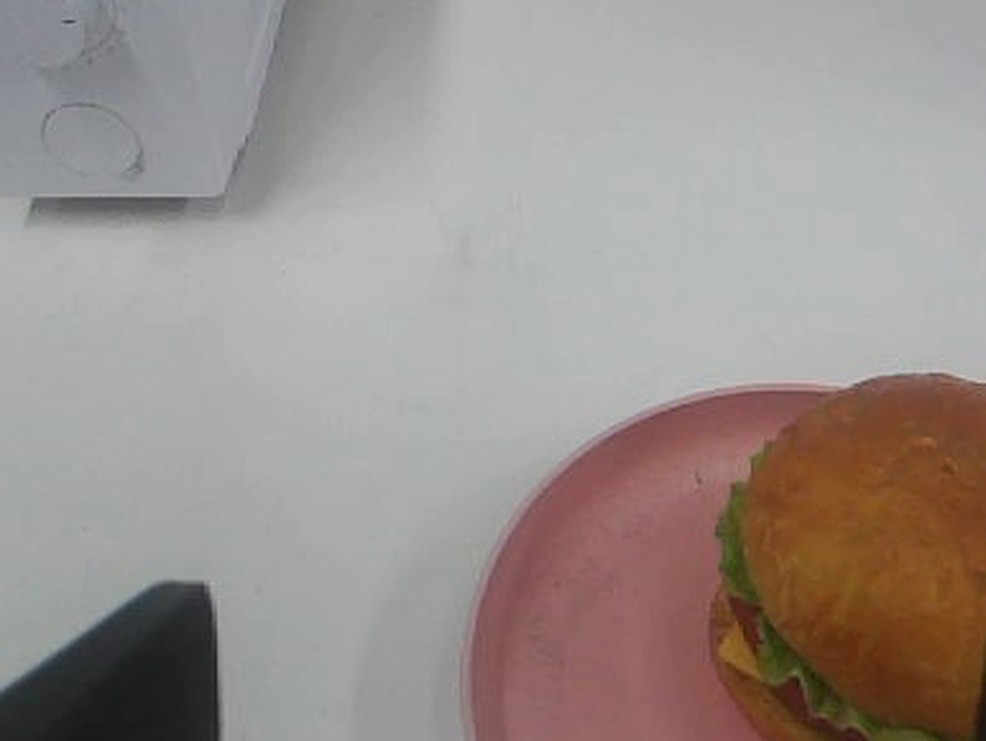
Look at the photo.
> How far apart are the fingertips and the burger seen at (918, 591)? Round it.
20 centimeters
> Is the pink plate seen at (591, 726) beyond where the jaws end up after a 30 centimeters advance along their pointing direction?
no
